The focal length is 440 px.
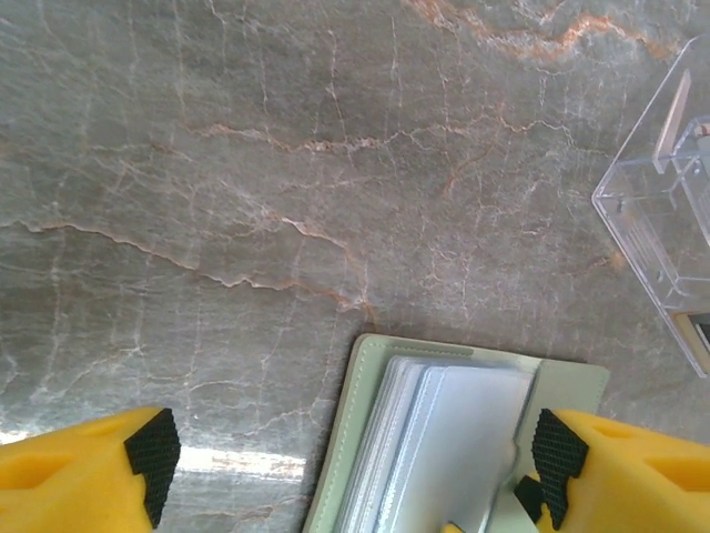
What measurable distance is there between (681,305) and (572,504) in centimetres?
24.7

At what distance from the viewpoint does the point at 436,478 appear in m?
0.177

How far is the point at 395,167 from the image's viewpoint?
14.9 centimetres

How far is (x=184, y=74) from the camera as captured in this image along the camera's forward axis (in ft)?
0.370

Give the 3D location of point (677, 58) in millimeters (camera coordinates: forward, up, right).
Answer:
(215, 104, 162)

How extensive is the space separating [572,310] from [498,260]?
63mm

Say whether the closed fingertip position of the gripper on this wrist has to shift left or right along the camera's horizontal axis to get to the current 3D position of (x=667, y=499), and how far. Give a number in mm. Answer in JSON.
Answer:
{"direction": "right", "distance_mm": 41}

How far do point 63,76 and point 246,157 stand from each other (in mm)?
46

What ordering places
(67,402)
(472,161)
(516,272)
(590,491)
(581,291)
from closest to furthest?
(590,491), (67,402), (472,161), (516,272), (581,291)

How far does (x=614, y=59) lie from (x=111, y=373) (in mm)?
232

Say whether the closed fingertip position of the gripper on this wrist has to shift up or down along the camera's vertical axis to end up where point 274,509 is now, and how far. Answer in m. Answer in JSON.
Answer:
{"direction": "down", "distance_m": 0.050}

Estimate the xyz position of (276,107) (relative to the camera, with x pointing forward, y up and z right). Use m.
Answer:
(0.126, 0.046, -0.021)

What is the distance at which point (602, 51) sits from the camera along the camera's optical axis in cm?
18.8

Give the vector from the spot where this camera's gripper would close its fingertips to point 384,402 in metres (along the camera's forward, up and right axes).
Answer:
(0.064, -0.014, 0.011)

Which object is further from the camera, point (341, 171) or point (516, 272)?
point (516, 272)

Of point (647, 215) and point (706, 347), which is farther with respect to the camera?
point (706, 347)

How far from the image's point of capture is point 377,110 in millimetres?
141

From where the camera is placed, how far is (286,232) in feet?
0.443

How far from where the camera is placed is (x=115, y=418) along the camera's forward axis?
3.35 inches

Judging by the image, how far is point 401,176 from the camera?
0.151m

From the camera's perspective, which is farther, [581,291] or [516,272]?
[581,291]

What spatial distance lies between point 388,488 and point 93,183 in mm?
143

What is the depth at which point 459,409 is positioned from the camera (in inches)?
6.80

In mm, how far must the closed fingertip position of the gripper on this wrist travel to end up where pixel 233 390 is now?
57

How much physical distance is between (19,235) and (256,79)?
72mm

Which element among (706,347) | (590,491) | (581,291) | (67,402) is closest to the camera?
(590,491)

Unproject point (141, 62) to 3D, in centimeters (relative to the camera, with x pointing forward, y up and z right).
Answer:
(10.8, 5.1, -5.2)
